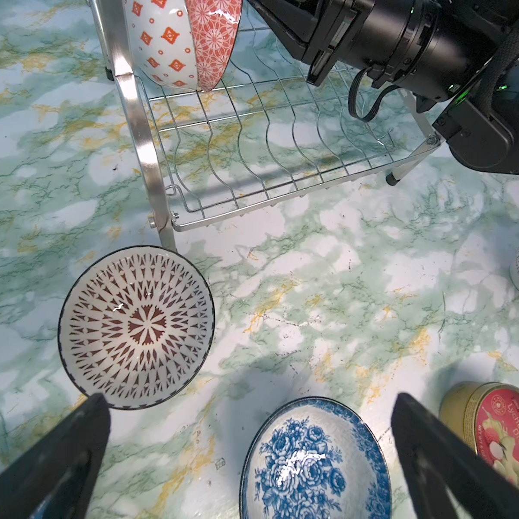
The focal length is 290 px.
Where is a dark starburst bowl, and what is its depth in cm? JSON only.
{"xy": [136, 327], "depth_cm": 26.6}
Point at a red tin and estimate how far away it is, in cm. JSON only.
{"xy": [508, 449], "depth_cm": 27.3}
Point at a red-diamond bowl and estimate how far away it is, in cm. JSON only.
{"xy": [162, 40], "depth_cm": 24.0}
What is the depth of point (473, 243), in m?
0.399
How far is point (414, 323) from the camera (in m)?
0.340
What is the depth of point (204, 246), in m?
0.318
